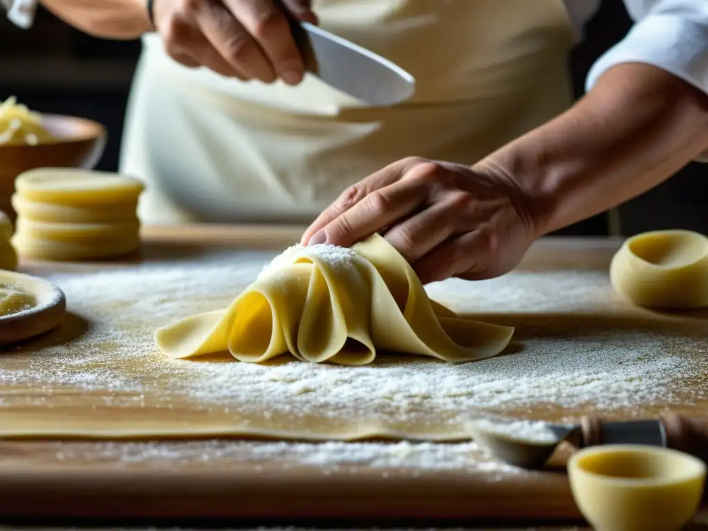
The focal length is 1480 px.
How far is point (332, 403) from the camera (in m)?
0.97
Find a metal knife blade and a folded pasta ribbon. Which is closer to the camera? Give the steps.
Metal knife blade: pixel (352, 67), depth ≈ 123.5 cm
Folded pasta ribbon: pixel (333, 314), depth ≈ 105.6 cm
Compare the depths: 105.6 < 123.5
Closer: folded pasta ribbon
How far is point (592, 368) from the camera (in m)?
1.04
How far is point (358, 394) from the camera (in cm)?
98.4
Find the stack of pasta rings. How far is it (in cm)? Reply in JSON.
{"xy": [76, 214], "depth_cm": 132.1}
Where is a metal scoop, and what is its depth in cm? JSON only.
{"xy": [551, 435], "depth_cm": 87.9}
